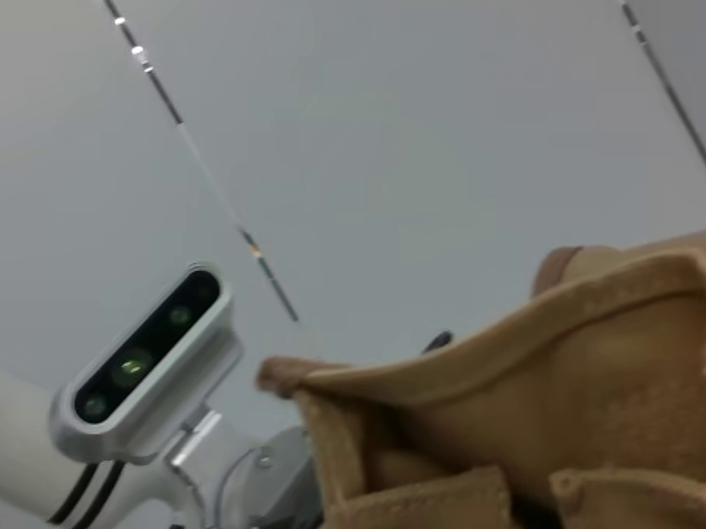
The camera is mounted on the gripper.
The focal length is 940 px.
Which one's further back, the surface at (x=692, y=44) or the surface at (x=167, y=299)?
the surface at (x=692, y=44)
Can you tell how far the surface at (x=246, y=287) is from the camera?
85.5 centimetres
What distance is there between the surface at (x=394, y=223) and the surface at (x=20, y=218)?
33.4 centimetres
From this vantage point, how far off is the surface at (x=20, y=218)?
81.1 centimetres
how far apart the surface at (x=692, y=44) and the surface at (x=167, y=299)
64.1 centimetres
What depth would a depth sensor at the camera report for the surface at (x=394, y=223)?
87.8 centimetres
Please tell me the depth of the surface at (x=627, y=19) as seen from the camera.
90.1 centimetres
